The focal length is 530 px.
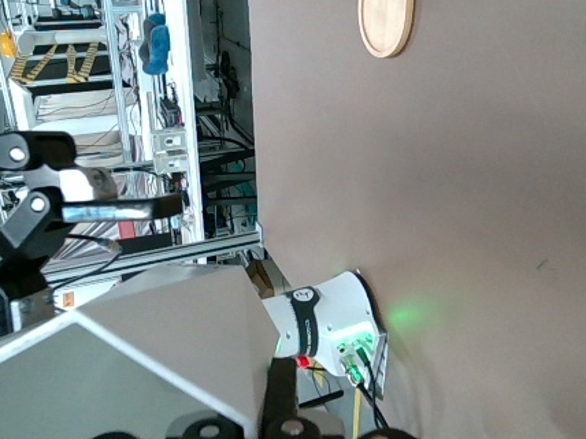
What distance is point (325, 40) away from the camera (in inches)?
40.19

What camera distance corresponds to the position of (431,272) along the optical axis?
807mm

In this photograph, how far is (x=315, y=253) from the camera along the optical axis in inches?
50.31

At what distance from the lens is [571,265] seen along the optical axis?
0.549m

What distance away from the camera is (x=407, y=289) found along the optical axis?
2.922ft

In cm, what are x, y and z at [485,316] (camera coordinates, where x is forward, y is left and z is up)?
(70.2, -25.4, -12.8)

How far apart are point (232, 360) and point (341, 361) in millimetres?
919

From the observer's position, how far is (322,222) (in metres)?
1.203

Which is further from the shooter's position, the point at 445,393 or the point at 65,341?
the point at 445,393

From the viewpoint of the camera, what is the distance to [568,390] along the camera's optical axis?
1.923 feet

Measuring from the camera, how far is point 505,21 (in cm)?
57.1

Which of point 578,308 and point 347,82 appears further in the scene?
point 347,82

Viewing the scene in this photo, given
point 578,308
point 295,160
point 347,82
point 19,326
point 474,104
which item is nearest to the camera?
point 19,326

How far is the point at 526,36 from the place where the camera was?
54.8 centimetres

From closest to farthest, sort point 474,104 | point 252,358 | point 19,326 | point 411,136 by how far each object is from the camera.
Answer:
point 252,358 → point 19,326 → point 474,104 → point 411,136

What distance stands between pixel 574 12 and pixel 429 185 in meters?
0.327

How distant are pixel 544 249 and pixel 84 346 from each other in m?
0.537

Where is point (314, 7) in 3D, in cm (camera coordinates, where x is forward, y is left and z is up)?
(104.3, -4.3, 42.7)

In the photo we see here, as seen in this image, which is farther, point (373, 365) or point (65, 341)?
point (373, 365)

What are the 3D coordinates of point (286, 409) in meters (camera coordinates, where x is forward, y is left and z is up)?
(0.130, 0.001, -0.046)

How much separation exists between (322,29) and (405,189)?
1.299 ft

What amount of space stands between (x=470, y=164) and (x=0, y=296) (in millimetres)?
566

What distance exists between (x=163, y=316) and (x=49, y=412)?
0.050 m
